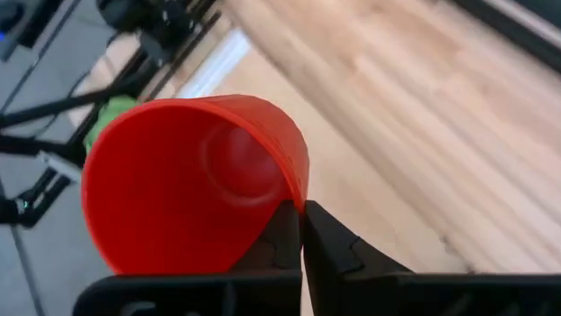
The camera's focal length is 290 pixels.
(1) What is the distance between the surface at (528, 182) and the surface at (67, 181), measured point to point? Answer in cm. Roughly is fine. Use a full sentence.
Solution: The surface at (67, 181) lies at a distance from the surface at (528, 182) of about 95 centimeters.
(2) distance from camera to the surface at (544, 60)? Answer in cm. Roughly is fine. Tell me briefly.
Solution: The surface at (544, 60) is at a depth of 39 centimeters.
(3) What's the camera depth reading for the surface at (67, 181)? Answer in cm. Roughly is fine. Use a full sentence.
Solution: The camera sees the surface at (67, 181) at a depth of 75 centimeters.
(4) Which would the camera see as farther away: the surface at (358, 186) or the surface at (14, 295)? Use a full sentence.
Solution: Comparing the surface at (14, 295) and the surface at (358, 186), the more distant object is the surface at (14, 295).
